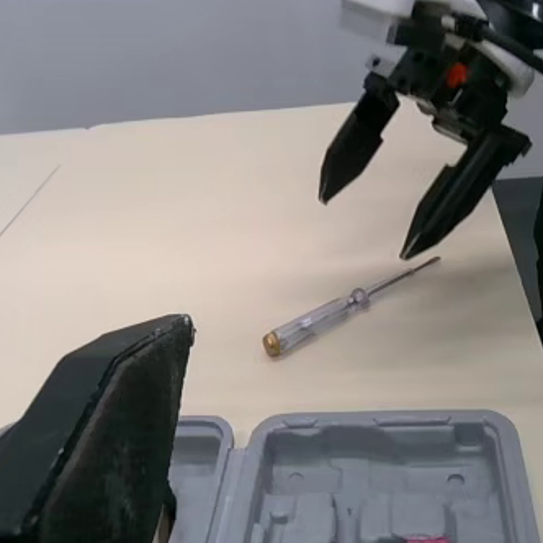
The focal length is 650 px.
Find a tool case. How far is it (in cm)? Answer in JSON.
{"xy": [290, 517], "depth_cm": 25.8}
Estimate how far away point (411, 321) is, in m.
0.374
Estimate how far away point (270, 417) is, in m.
0.296
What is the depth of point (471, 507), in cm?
26.2
